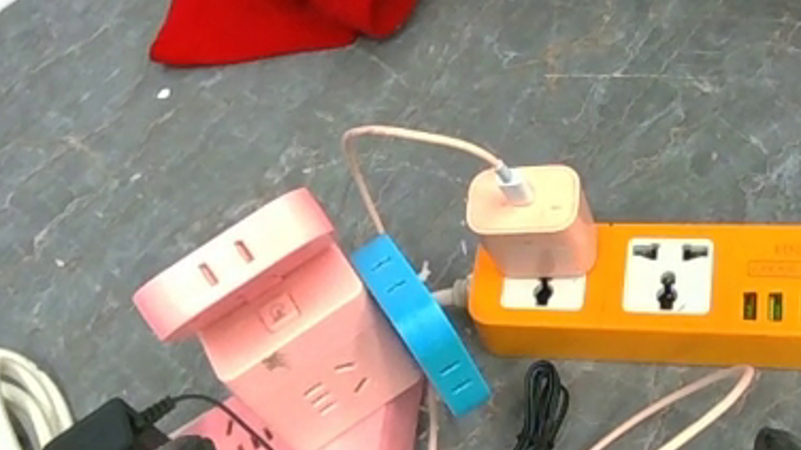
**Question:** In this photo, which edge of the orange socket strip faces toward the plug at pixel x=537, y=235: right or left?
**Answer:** left

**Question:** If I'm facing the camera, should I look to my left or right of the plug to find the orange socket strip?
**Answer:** left

